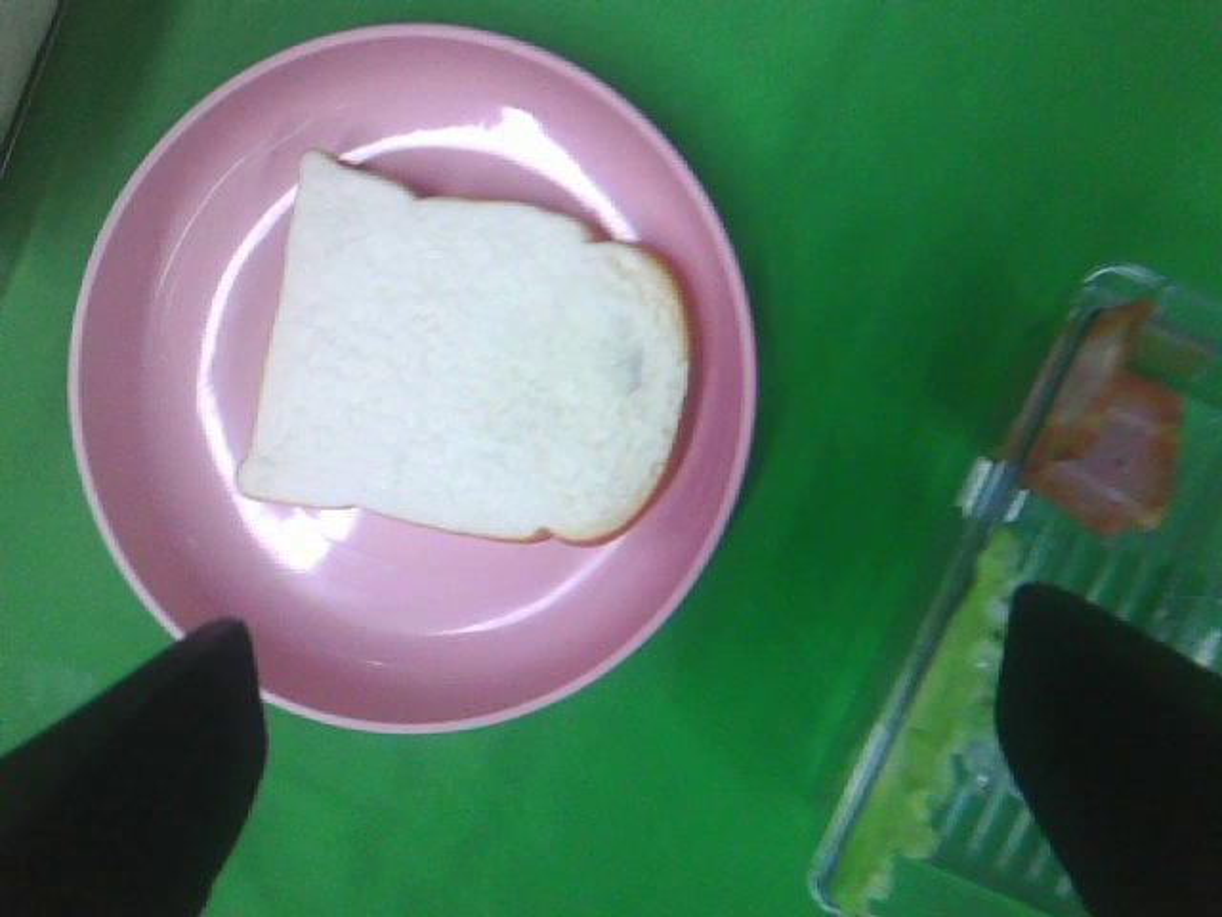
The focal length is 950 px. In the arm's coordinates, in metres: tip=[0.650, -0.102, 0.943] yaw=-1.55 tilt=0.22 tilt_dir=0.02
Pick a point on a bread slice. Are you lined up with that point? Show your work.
Bread slice: pixel (478, 367)
Going straight down, the gripper lands at: (598, 446)
Gap right in the picture ≈ -0.037 m
Gap up in the picture ≈ 0.024 m
Picture right, in the arm's axes = (cos(yaw), sin(yaw)) = (cos(-1.55), sin(-1.55)) = (0.021, -1.000)
Picture up, in the arm's axes = (-sin(yaw), cos(yaw)) = (1.000, 0.021)
Move = gap right × picture right + gap up × picture up = -0.037 × (0.021, -1.000) + 0.024 × (1.000, 0.021) = (0.023, 0.038) m
New position = tip + move = (0.650, -0.102) + (0.023, 0.038) = (0.673, -0.064) m
Distance to move = √(0.023² + 0.038²) = 0.044 m
Lined up (within 0.02 m)? 0.044 ≥ 0.02, so no
